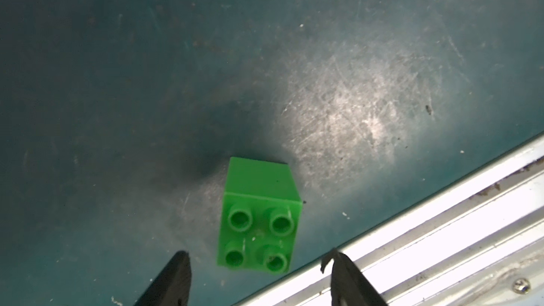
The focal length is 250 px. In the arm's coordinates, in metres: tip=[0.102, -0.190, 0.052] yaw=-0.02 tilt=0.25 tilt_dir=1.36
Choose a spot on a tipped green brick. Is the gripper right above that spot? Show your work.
Tipped green brick: at (259, 215)
Spot straight below the gripper: (260, 267)
Gap right in the picture: about 0.001 m
Gap up in the picture: about 0.018 m
Picture right, in the arm's axes = (cos(yaw), sin(yaw)) = (cos(-0.02), sin(-0.02)) = (1.000, -0.020)
Picture up, in the arm's axes = (-sin(yaw), cos(yaw)) = (0.020, 1.000)
Move = gap right * picture right + gap up * picture up = 0.001 * (1.000, -0.020) + 0.018 * (0.020, 1.000) = (0.001, 0.018) m
Goal = tip + move = (0.102, -0.190) + (0.001, 0.018) = (0.103, -0.172) m
Length of the move = sqrt(0.001^2 + 0.018^2) = 0.018 m
Lined up (within 0.02 m)? 0.018 < 0.02, so yes
